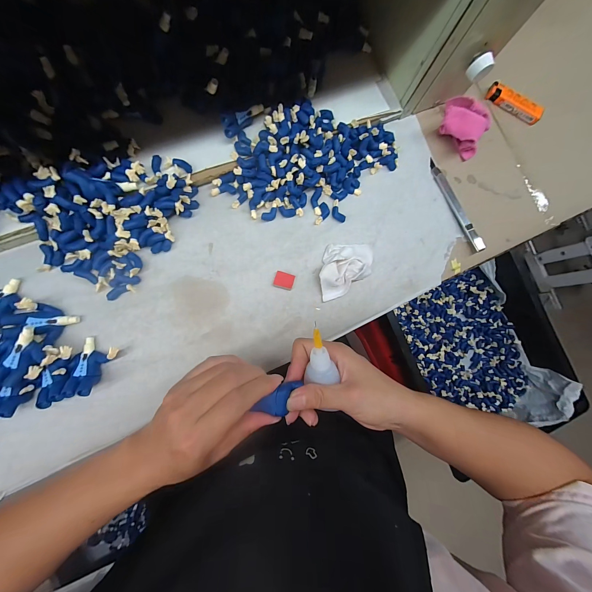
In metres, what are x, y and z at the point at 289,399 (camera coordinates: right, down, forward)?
(-0.005, 0.080, 0.201)

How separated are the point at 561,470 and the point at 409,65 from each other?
439 mm

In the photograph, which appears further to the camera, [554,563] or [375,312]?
[375,312]

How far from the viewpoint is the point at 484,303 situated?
1.897 ft

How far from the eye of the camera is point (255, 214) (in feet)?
1.004

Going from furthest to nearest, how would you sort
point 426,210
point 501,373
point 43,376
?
point 501,373 > point 426,210 > point 43,376

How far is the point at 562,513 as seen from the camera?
0.686ft

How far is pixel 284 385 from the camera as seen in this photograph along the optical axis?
0.205m

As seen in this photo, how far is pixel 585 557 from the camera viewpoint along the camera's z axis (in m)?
0.177

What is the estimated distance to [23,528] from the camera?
19.4cm

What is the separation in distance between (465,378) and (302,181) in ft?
1.766

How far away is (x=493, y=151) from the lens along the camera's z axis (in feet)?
1.160

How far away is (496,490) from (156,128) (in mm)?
514

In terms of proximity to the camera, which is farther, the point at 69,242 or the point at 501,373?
the point at 501,373

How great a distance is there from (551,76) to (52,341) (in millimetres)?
991

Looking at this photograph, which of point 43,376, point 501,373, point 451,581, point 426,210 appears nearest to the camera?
point 451,581

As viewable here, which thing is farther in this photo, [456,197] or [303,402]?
[456,197]

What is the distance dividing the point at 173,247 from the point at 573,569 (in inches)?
16.67

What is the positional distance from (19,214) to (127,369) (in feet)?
0.610

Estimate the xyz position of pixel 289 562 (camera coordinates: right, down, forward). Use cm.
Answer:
(-0.5, 19.3, 18.7)

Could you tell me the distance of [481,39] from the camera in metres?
0.270

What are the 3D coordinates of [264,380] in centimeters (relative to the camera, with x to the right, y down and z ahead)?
(-2.4, 6.4, 19.4)

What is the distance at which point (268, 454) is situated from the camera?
0.269 m
